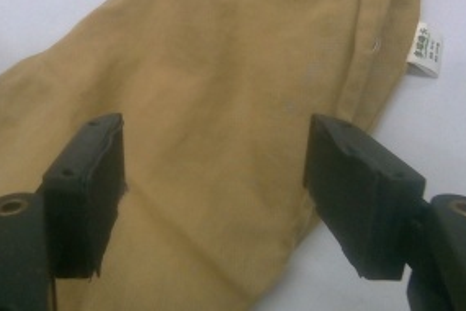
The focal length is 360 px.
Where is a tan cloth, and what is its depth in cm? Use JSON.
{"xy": [246, 58], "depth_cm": 18.9}
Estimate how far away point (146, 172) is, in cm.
17.2
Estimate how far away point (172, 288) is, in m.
0.149
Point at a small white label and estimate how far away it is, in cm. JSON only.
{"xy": [427, 48], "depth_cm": 18.5}
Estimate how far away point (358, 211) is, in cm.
7.4
